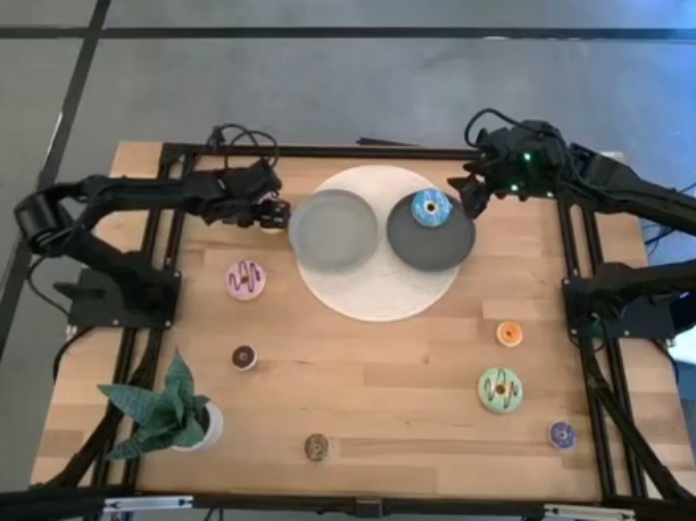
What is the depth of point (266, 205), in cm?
102.8
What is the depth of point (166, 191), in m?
0.78
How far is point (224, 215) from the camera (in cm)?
91.0
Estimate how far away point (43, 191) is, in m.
0.71
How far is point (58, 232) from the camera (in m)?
0.68
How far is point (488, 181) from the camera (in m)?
0.85
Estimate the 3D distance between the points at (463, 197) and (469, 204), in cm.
1.4
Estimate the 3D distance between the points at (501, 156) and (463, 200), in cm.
9.1
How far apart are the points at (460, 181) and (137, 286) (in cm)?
60.5
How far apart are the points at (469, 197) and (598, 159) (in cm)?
19.2
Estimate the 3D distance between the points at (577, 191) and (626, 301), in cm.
30.6
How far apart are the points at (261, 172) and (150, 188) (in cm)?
19.9
